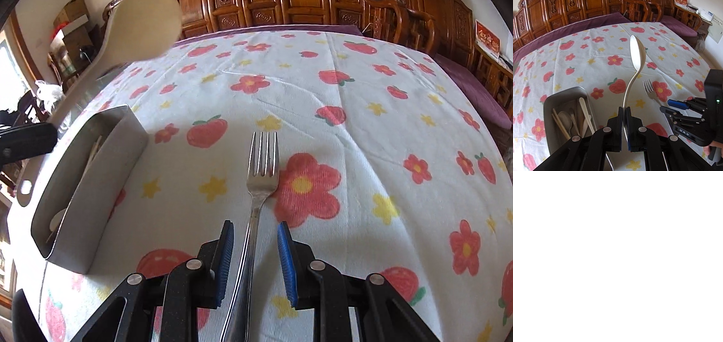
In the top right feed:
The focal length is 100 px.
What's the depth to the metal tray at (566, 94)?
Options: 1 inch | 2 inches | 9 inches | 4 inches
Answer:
9 inches
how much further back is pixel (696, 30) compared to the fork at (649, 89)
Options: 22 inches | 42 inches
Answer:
22 inches
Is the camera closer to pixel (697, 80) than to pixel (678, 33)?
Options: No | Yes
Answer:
Yes
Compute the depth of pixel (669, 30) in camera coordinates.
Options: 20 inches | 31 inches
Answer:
20 inches
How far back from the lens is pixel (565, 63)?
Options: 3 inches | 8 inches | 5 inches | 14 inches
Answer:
14 inches
